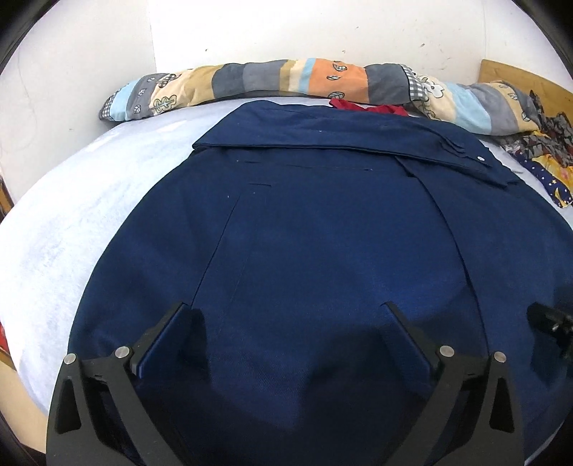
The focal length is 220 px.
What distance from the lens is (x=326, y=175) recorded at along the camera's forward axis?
18.8 cm

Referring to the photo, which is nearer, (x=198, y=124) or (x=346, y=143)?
(x=346, y=143)

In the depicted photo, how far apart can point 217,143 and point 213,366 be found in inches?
9.31

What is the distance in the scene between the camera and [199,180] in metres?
0.18

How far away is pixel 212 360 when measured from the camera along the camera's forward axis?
0.277 feet

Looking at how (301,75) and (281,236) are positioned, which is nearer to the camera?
(281,236)

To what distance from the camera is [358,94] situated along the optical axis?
0.49 metres

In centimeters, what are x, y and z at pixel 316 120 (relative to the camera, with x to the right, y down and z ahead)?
(4.6, -17.2, 28.1)

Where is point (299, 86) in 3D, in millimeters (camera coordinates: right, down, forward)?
(43, -443, 524)

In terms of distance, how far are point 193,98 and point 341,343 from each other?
79.6cm

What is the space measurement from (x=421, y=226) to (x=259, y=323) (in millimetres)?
128

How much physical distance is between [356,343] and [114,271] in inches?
5.77

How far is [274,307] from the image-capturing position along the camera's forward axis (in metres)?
0.10

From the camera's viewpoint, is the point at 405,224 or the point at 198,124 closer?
the point at 405,224

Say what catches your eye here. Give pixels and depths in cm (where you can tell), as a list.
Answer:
- striped patchwork bolster (271, 79): 51.9 cm
- pale blue sheet (72, 214)

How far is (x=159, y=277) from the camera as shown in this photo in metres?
0.11

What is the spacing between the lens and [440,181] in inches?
7.38

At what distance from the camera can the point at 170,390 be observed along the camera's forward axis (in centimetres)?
7.1
